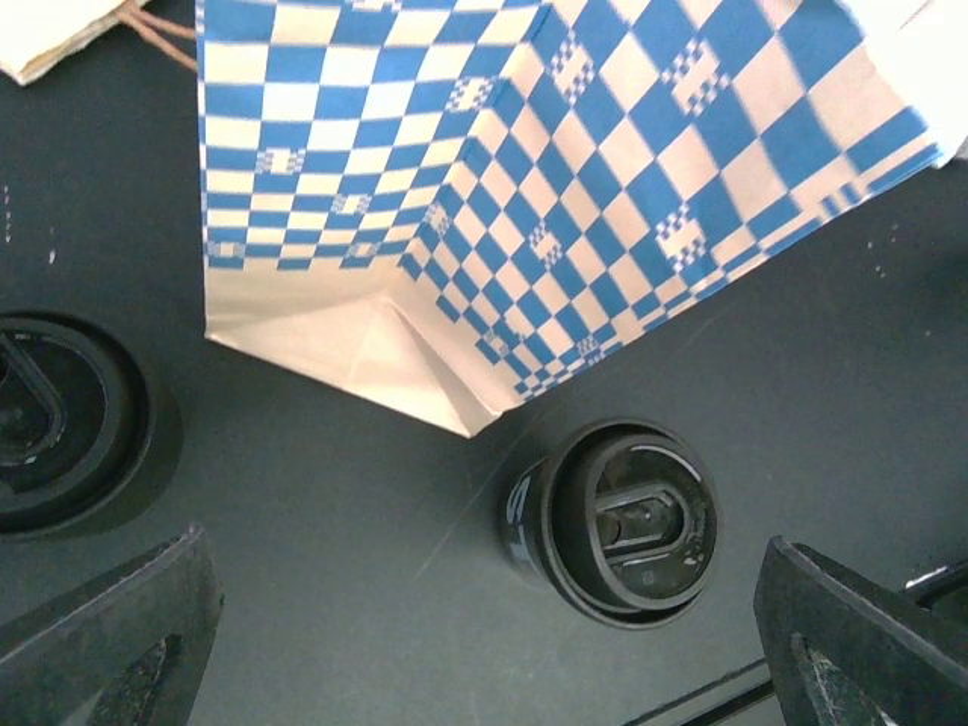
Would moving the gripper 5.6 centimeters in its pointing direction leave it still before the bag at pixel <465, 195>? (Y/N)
Y.
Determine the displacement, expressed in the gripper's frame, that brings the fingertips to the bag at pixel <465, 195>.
0.9 centimeters to the left; 3.9 centimeters up; 12.2 centimeters forward.
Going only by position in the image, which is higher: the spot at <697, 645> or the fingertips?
The fingertips.
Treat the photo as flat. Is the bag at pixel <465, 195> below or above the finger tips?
Above.
